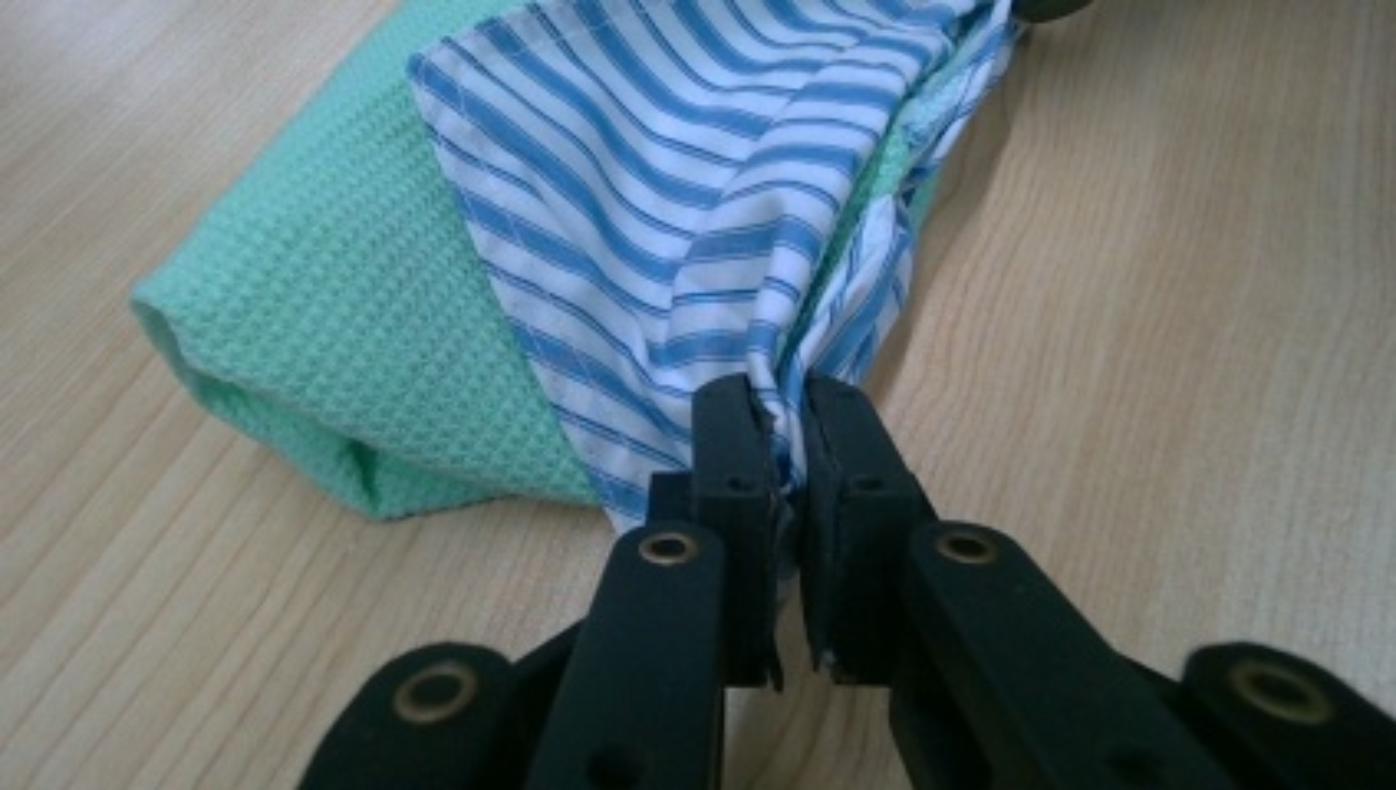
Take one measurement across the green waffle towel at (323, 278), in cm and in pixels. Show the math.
Real size ≈ 4.7 cm
Endpoints: (133, 307), (475, 256)
Apparent size = √((475 - 133)² + (307 - 256)²) = 346 px
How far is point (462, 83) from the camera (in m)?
0.107
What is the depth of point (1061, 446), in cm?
11.4
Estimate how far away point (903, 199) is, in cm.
11.5
